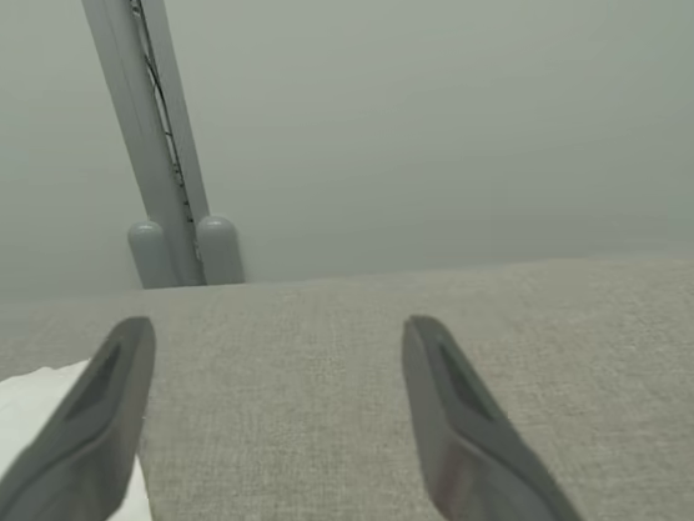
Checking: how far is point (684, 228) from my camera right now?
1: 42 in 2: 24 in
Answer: 2: 24 in
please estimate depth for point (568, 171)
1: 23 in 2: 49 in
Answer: 1: 23 in
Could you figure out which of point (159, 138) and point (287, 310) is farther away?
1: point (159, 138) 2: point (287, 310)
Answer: 1: point (159, 138)
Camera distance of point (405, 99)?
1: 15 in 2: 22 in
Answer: 2: 22 in
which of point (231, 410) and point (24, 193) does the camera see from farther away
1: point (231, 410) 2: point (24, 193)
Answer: 2: point (24, 193)
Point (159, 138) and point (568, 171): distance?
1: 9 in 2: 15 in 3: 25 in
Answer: 2: 15 in
